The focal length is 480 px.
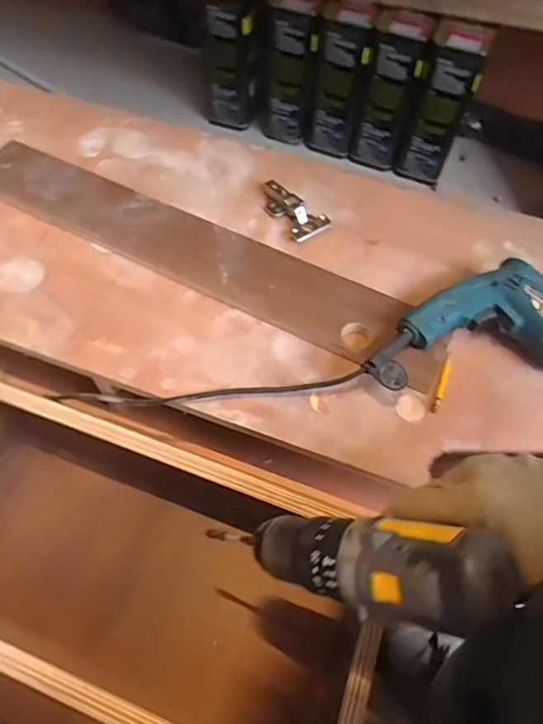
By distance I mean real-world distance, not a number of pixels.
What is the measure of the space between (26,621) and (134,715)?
0.188 m

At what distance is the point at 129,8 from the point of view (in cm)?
105.1

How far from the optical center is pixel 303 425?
541 mm

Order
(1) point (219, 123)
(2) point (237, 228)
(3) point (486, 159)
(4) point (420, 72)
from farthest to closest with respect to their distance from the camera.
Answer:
(1) point (219, 123) > (3) point (486, 159) > (4) point (420, 72) > (2) point (237, 228)

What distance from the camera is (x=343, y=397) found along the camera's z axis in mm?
559

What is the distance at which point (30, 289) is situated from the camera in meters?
0.633

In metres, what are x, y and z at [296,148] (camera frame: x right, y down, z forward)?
(0.052, -0.443, 1.007)

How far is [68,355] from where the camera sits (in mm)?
583

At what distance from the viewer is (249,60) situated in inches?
35.52

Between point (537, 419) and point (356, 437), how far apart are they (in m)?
0.211

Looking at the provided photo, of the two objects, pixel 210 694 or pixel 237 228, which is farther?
pixel 237 228

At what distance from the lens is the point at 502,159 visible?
2.998ft

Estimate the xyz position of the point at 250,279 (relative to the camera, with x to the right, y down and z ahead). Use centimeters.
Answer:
(-2.7, -10.5, 61.6)

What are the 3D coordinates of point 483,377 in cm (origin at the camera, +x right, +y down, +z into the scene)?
(24.9, 1.8, 56.8)

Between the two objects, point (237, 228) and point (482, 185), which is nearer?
point (237, 228)

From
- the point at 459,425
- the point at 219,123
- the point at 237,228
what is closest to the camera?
the point at 459,425

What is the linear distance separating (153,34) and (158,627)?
3.813ft

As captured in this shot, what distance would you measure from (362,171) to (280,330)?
51.5 cm

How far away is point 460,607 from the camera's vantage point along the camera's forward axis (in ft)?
0.753

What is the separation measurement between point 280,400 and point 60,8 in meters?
1.199

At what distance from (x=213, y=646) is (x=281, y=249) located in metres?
0.482

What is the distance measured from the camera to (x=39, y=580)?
0.539 meters

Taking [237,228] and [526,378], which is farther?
[237,228]
